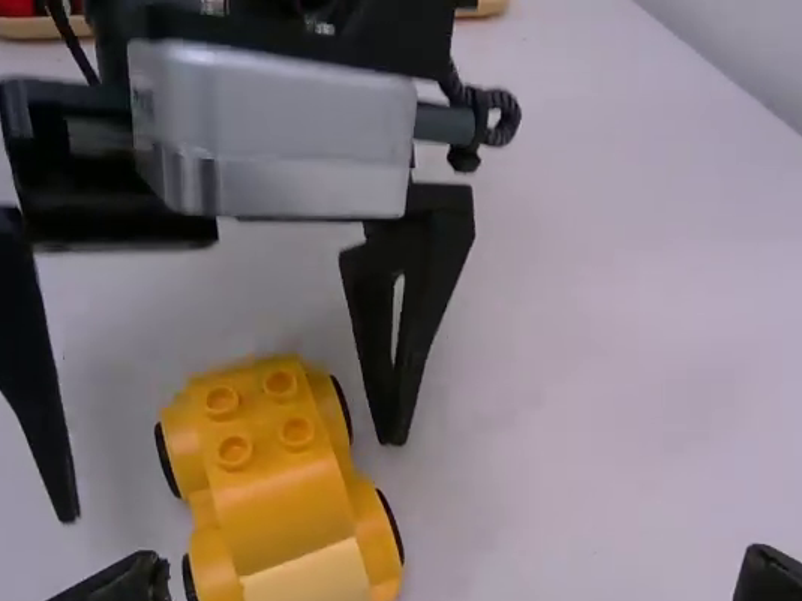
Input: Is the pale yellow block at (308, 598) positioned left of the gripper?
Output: yes
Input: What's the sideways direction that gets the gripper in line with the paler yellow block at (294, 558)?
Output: left
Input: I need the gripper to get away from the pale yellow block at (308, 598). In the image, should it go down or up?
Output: up
